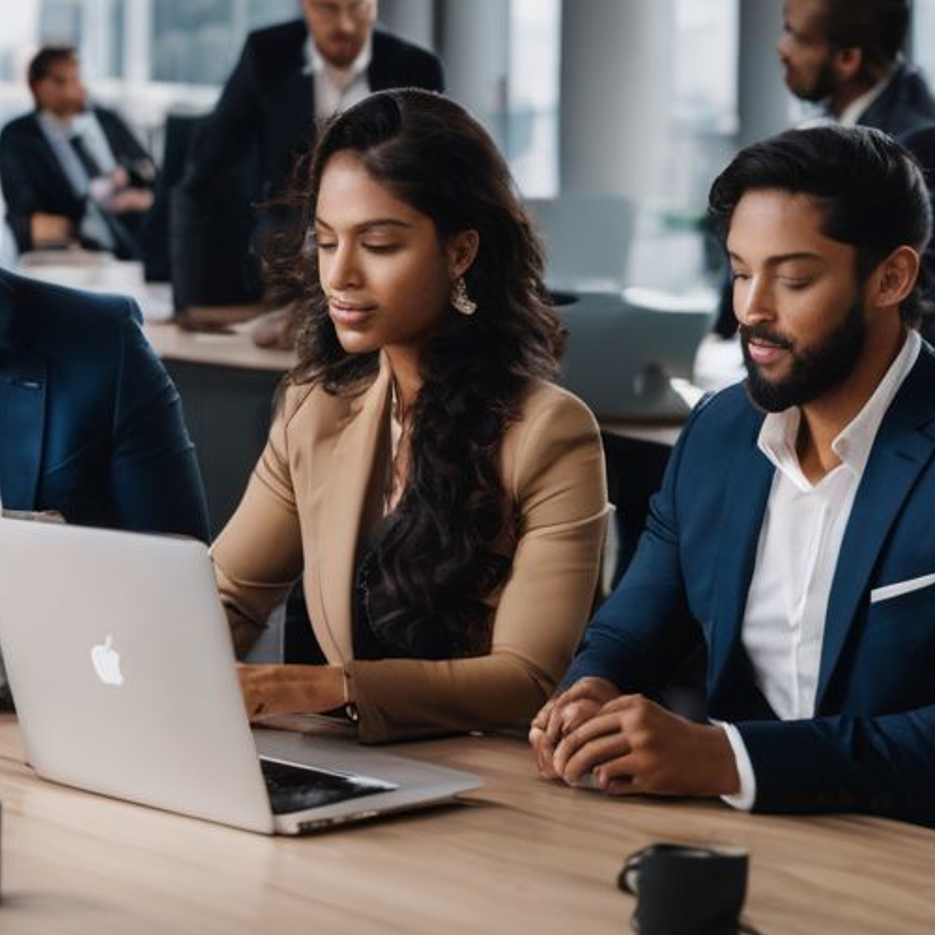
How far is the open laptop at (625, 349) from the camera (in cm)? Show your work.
Endpoints: (560, 322), (710, 322)
True size ~ 31.3 cm
Size in the image = 710 - 560 = 150 px
Focal length ~ 2570 px
Depth = focal length * true size / size in the image = 2570 * 31.3 / 150 = 536.3 cm
